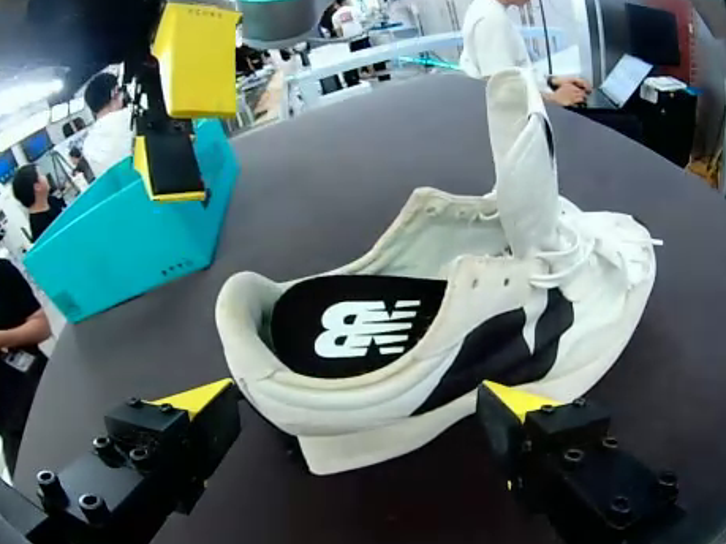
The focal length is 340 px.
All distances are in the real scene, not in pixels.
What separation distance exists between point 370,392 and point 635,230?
8.01 inches

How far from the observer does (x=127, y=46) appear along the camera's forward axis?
10.7 cm

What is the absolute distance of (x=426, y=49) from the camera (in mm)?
1789

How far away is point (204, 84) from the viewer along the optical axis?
8.2cm

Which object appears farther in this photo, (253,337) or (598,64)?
(598,64)

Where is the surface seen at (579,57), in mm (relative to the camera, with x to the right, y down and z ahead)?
(1268, -1224, 1336)

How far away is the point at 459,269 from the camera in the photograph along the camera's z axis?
12.4cm

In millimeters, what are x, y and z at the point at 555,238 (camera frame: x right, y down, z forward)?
(89, -15, 135)

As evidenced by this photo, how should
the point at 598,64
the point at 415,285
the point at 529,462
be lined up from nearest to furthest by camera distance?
the point at 529,462 < the point at 415,285 < the point at 598,64

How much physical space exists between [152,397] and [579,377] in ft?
1.104

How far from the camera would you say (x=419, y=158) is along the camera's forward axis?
1.496 ft

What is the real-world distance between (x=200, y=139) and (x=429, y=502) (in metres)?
0.537

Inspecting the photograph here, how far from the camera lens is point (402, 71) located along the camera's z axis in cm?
449.1

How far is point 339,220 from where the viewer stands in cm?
38.5

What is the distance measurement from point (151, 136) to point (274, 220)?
1.060 ft

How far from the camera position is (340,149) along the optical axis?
1.860 feet

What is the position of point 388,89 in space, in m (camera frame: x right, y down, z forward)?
(0.075, -0.527, 0.864)

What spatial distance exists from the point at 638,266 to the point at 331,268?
10.30 inches

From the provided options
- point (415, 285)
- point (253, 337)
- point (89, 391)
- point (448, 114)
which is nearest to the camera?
point (253, 337)

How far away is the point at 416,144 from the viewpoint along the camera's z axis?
498mm

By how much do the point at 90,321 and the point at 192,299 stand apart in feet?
0.718

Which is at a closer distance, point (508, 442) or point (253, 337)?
point (508, 442)

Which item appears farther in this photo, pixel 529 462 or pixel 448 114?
pixel 448 114
